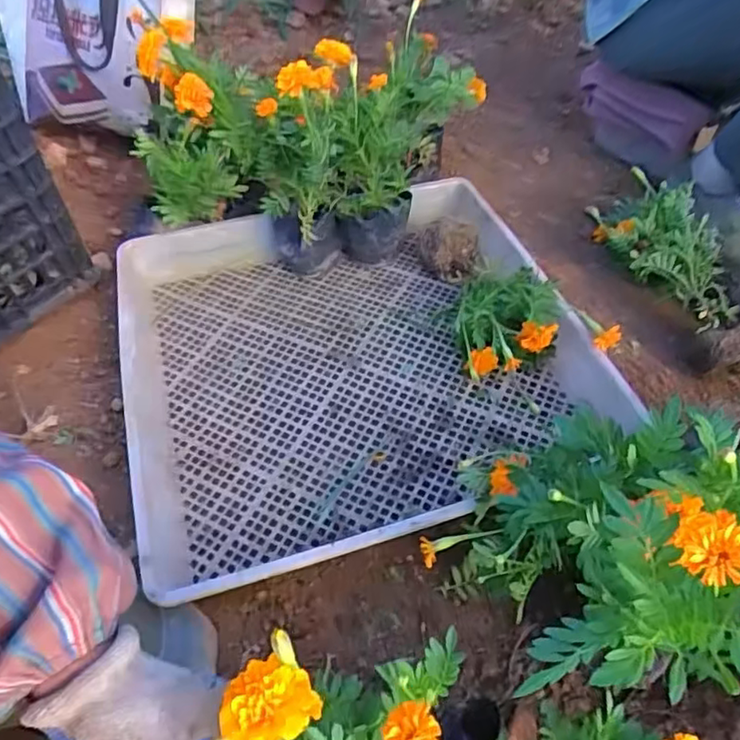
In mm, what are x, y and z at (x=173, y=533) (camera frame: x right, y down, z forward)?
(-165, 137, 514)

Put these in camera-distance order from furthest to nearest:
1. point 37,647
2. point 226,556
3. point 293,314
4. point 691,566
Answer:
1. point 293,314
2. point 226,556
3. point 37,647
4. point 691,566

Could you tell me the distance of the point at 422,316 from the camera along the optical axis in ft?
2.135

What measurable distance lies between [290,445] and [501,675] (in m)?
0.259

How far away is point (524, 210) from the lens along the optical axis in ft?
2.507

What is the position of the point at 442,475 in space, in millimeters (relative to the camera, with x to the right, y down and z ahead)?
(64, 93, 539)

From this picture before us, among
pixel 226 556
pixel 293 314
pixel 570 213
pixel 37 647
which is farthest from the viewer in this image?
pixel 570 213

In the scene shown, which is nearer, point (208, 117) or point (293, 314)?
point (208, 117)

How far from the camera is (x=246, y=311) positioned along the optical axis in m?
0.682

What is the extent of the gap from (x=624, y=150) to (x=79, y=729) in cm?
84.0

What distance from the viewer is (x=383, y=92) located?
59.7 cm

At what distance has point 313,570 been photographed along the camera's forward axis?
0.495 metres

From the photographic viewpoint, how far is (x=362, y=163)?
0.643 meters

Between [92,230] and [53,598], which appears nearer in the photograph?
[53,598]

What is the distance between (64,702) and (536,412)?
1.443ft

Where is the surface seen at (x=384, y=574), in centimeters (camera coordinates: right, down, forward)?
(1.2, 16.9, 50.5)

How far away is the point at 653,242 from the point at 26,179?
0.621 m

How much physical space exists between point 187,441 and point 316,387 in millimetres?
132

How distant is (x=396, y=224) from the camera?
685 mm

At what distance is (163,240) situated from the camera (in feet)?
2.244

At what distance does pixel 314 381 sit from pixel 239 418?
0.266 ft

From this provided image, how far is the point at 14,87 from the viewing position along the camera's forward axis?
0.846 meters

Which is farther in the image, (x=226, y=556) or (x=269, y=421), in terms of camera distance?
(x=269, y=421)
